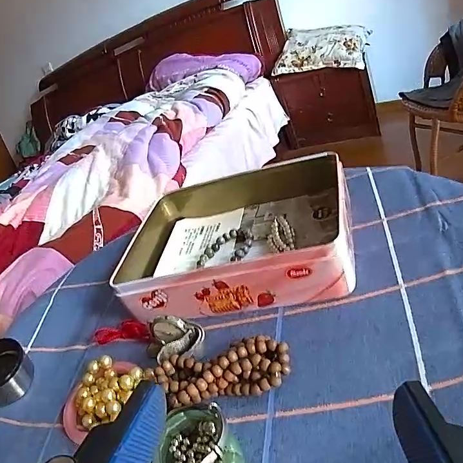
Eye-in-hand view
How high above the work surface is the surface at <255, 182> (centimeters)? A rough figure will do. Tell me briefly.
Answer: The surface at <255, 182> is 5cm above the work surface.
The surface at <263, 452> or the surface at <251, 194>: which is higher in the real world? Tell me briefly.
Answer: The one that's higher is the surface at <251, 194>.
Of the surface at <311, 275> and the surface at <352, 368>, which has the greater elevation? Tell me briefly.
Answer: Of the surface at <311, 275> and the surface at <352, 368>, the surface at <311, 275> is higher.
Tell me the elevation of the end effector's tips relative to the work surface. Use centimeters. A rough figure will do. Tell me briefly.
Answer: To bring its tips level with the work surface, the hand must descend 9cm.
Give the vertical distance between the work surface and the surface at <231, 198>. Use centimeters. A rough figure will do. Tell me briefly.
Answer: Measured up from the work surface, the surface at <231, 198> is at 4cm.
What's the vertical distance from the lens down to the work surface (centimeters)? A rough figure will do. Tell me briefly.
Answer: The camera is 19cm above the work surface.
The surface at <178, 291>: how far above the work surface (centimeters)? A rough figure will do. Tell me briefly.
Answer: Measured up from the work surface, the surface at <178, 291> is at 4cm.
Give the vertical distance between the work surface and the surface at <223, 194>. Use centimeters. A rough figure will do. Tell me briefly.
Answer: Relative to the work surface, the height of the surface at <223, 194> is 5cm.
